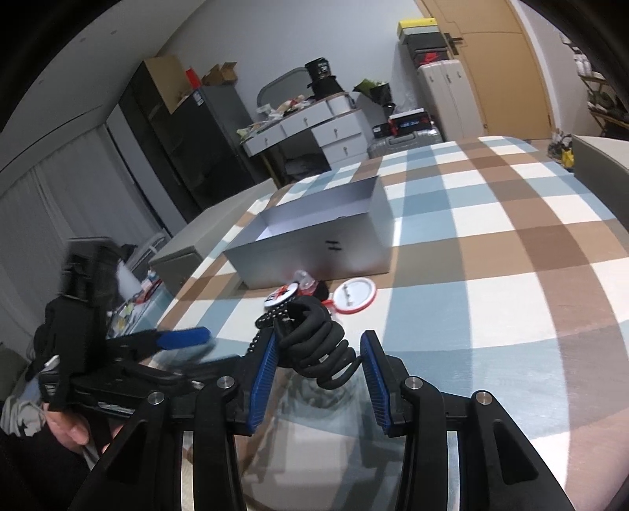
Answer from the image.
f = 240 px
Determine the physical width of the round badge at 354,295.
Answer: Best guess: 0.040 metres.
